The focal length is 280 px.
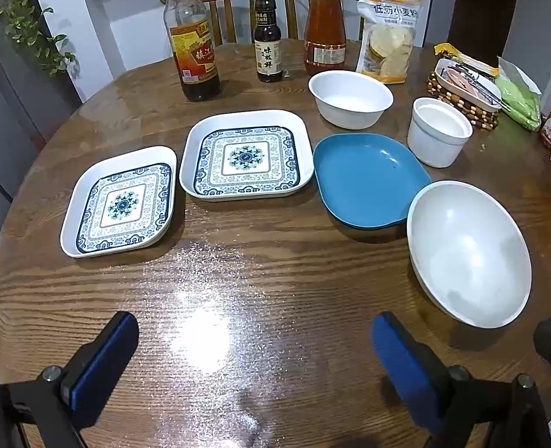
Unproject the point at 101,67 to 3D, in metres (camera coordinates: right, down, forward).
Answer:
(-0.833, -0.781, 1.009)

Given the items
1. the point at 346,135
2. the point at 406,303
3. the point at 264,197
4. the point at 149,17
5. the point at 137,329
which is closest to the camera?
the point at 137,329

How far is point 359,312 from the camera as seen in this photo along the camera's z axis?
0.728ft

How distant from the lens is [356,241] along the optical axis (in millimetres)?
262

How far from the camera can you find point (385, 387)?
0.183 metres

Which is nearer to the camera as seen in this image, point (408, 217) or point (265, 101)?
point (408, 217)

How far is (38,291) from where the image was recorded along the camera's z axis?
231mm

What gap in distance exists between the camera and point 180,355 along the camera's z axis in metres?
0.203

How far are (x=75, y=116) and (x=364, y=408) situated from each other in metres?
0.675

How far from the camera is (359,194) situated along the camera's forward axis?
28.7 centimetres

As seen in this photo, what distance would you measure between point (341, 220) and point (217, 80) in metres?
0.320

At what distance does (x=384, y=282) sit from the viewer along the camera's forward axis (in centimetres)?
23.6

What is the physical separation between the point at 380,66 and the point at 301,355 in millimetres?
456

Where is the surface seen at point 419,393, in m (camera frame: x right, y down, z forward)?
(0.046, 0.052, 0.067)

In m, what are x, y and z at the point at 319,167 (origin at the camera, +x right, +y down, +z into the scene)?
(0.049, -0.062, 0.300)

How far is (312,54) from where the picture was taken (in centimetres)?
40.7

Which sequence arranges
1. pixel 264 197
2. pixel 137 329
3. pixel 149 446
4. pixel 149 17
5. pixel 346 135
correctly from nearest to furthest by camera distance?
pixel 137 329, pixel 149 446, pixel 264 197, pixel 346 135, pixel 149 17

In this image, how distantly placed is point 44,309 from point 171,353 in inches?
6.71

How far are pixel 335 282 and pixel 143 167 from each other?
272 mm

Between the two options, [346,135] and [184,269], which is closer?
[184,269]

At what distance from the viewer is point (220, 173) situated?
0.313 m

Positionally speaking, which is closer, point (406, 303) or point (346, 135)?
point (406, 303)

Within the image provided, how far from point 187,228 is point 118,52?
4.688 feet
